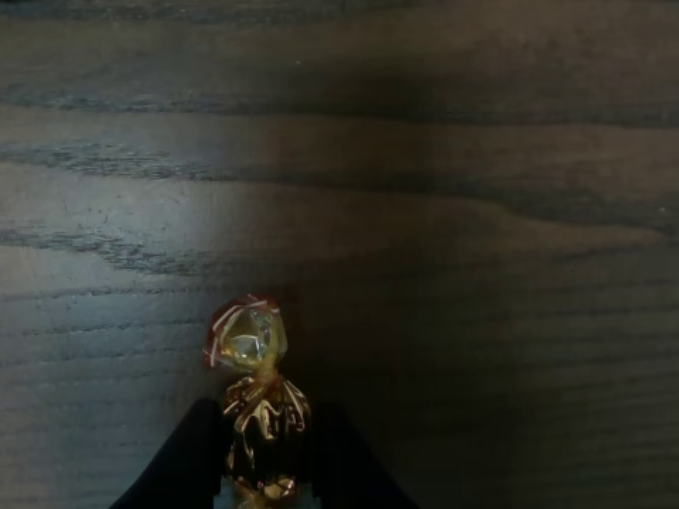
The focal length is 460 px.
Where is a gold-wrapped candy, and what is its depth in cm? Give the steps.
Position in the image: (266, 405)
Endpoints: (224, 407), (300, 392)
Apparent size = √((300 - 224)² + (407 - 392)²) = 77 px
True size ≈ 1.5 cm
Distance from the camera = focal length × true size / apparent size = 460 × 1.5 / 77 = 9.0 cm
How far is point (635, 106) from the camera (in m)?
0.095
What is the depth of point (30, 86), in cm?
9.5
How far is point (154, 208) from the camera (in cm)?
9.7
